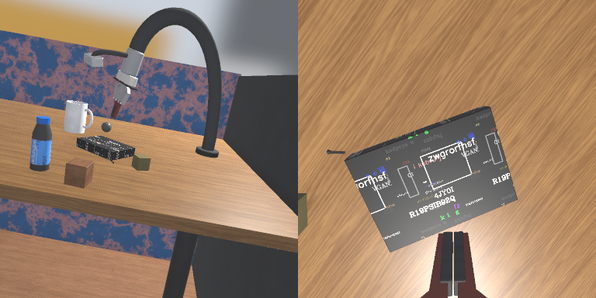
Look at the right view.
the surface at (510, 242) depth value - 0.302 m.
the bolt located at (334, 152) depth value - 0.245 m.
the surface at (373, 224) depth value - 0.271 m.
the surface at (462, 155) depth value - 0.238 m.
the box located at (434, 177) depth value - 0.239 m.
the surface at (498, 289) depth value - 0.315 m.
